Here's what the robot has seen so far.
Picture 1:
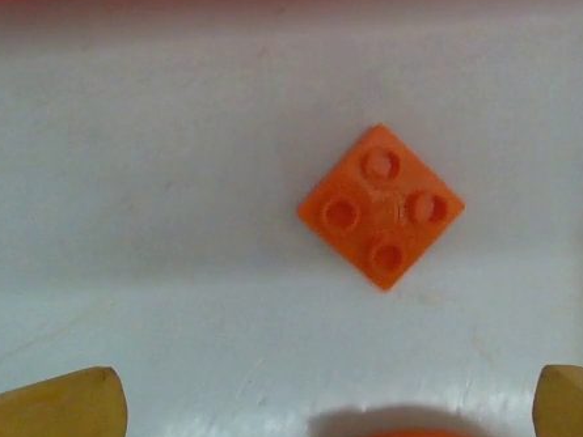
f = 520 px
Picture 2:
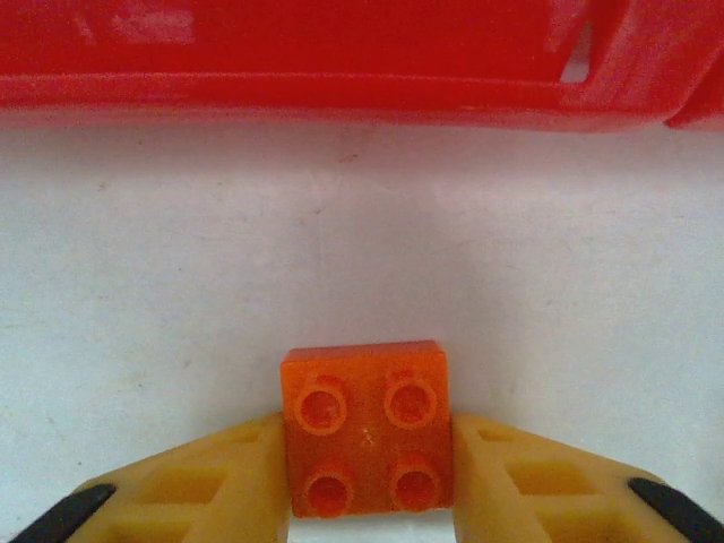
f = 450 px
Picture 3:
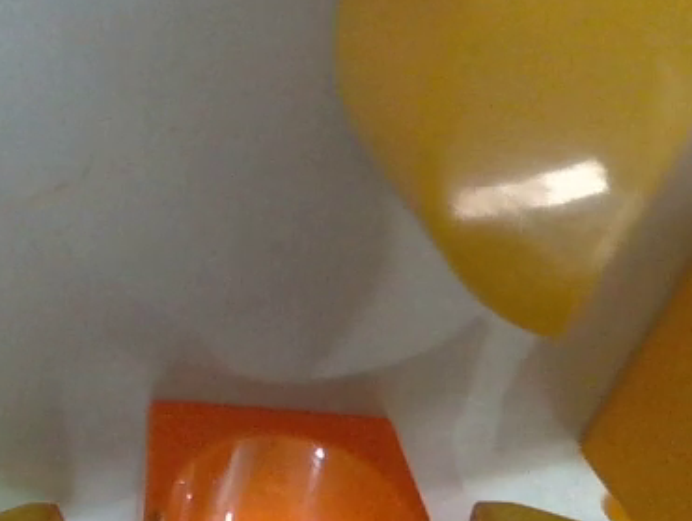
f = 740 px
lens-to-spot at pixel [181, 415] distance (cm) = 8.7
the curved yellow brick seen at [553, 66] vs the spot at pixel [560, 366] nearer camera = curved yellow brick seen at [553, 66]
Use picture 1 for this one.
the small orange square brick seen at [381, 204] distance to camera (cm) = 12.8
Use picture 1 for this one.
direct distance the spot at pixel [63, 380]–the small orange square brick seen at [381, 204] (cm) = 7.8
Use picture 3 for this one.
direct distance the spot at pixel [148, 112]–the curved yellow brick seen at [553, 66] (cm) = 4.2
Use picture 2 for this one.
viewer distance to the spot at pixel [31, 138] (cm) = 8.8
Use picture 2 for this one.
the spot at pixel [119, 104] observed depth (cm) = 5.9
